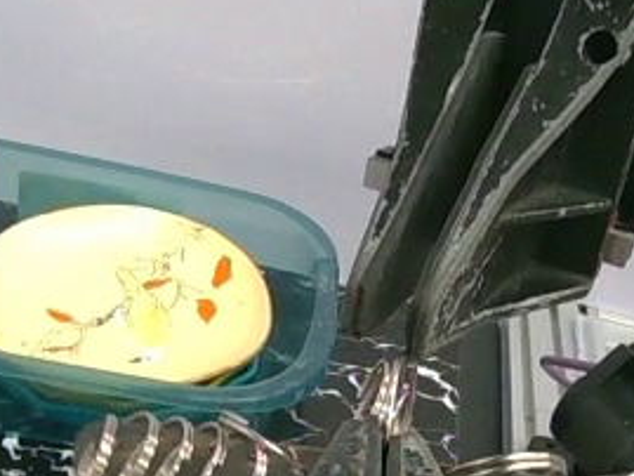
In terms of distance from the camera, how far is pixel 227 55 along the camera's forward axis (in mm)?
790

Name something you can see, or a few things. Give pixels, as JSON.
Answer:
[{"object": "thin keyring", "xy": [397, 389]}]

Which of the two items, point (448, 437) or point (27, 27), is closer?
point (448, 437)

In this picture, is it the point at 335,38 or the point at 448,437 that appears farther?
the point at 335,38

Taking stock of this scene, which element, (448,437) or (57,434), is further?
(448,437)

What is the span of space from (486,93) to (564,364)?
560mm

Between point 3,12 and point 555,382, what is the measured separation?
0.546 meters

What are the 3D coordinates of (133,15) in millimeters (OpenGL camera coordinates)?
(-147, 179, -786)

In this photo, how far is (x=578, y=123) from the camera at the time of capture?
0.226 meters

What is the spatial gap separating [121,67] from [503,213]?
0.653 m

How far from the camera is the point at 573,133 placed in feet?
0.743

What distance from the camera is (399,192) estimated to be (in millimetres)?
200

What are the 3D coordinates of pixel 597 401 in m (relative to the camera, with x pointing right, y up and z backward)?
(0.162, -0.094, -0.514)

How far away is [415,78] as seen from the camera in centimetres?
21.7

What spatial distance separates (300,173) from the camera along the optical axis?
0.832m

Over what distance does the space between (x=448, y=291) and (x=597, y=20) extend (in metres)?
0.072

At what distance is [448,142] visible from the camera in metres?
0.211

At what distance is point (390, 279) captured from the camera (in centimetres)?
19.9
